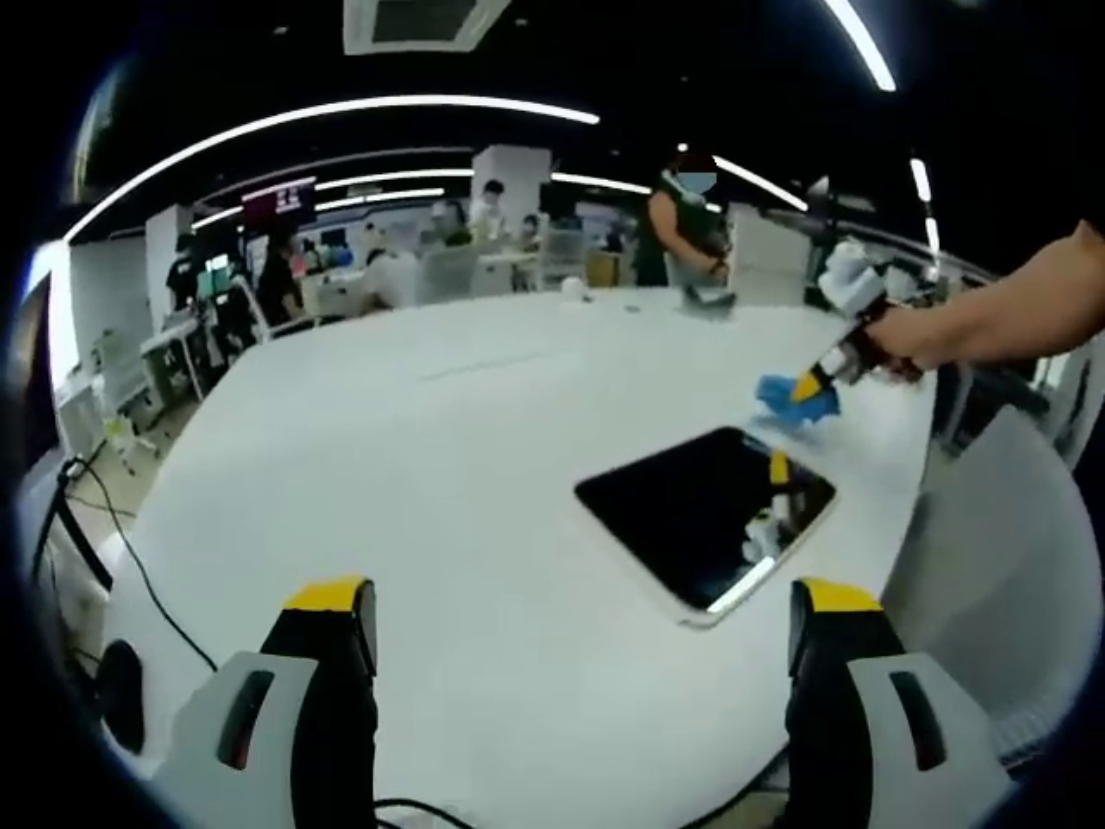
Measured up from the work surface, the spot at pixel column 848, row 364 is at 115 millimetres.
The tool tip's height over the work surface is 99 millimetres.
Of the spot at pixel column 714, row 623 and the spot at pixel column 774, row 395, the spot at pixel column 774, row 395 is higher.
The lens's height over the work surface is 204 millimetres.
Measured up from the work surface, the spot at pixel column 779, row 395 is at 46 millimetres.
